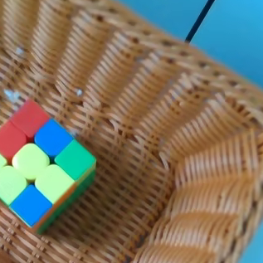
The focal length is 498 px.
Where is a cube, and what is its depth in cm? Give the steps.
Location: (31, 161)
Edges: (1, 198), (67, 132)
Size in the image = √((67 − 1)² + (198 − 132)²) = 93 px
Real size ≈ 5.7 cm
Distance = focal length × real size / size in the image = 498 × 5.7 / 93 = 30.5 cm
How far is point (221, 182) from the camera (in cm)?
30.5
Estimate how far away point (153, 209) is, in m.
0.359
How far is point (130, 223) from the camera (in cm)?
35.8
